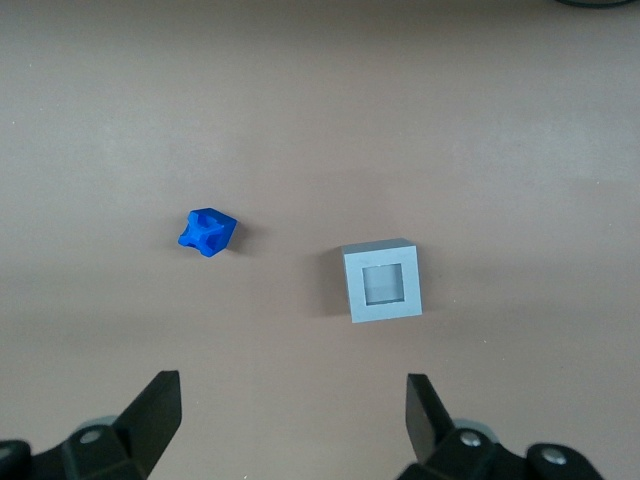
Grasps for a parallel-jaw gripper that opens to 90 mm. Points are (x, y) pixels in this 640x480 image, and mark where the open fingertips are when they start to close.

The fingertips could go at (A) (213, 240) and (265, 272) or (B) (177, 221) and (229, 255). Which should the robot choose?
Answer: B

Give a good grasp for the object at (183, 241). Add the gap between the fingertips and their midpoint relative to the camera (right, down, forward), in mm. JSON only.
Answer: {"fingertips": [[179, 219], [229, 253]], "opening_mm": 75, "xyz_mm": [-151, -5, 485]}

